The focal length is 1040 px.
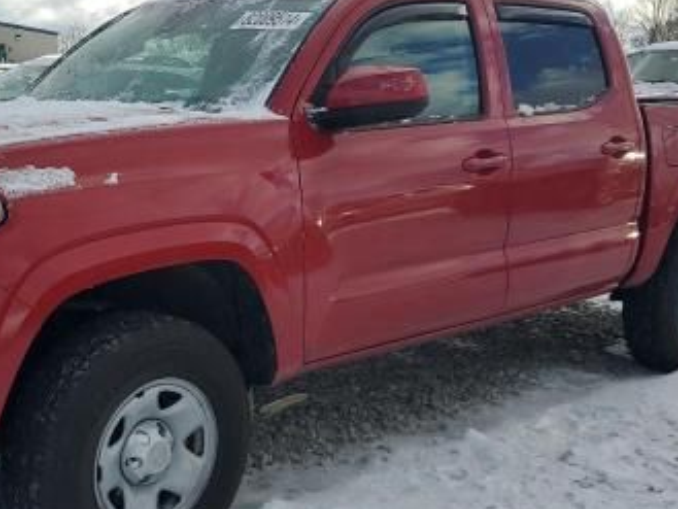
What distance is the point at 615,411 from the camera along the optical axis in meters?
4.84

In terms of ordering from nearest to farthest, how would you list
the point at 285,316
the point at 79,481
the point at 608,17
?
the point at 79,481 → the point at 285,316 → the point at 608,17

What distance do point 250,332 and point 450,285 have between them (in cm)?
94

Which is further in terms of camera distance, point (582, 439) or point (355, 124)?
point (582, 439)

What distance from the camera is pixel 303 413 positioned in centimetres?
465

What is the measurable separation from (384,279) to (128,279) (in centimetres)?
99

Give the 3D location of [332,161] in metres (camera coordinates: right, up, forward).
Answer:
(-0.02, 0.31, 3.51)

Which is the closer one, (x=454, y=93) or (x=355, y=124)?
(x=355, y=124)

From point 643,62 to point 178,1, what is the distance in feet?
34.3

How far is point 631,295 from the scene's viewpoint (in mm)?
5403

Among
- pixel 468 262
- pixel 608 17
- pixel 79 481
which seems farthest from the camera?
pixel 608 17

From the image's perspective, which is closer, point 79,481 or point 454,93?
point 79,481

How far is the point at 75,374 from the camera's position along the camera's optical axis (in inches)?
110

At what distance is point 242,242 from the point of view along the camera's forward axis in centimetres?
320

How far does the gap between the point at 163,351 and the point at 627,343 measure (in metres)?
3.24

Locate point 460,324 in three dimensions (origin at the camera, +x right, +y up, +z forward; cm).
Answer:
(48, -28, 419)

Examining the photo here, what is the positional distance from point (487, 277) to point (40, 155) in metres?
2.01

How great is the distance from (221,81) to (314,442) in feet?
5.11

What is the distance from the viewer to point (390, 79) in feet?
11.2

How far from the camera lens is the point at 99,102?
3830 mm

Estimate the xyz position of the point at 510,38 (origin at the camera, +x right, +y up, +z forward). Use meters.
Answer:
(0.70, 0.89, 4.47)

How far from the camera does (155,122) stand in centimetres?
320

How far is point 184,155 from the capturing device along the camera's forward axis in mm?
3091
